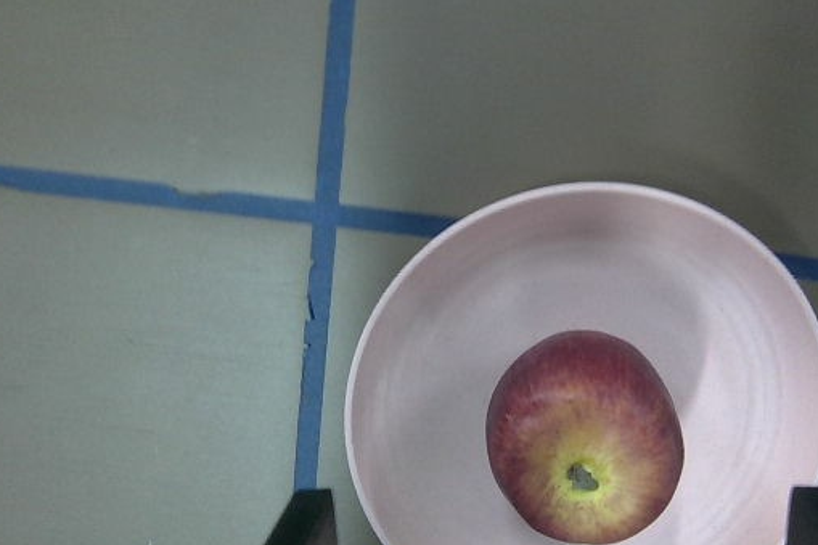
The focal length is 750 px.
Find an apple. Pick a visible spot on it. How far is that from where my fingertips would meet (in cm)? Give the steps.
Where the fingertips would meet: at (559, 510), depth ≈ 15.9 cm
Apple: at (582, 428), depth ≈ 25.4 cm
Ahead = object depth − fingertip depth = 25.4 − 15.9 = 9.5 cm
Right of the fingertips ≈ 1.5 cm
Down from the fingertips ≈ -0.5 cm
Total distance = √(ahead² + right² + down²) = √(9.5² + 1.5² + (-0.5)²) = 9.6 cm
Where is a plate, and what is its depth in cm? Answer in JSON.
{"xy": [632, 262], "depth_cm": 30.5}
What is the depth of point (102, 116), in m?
0.296
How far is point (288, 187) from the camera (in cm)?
30.4
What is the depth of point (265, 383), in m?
0.323
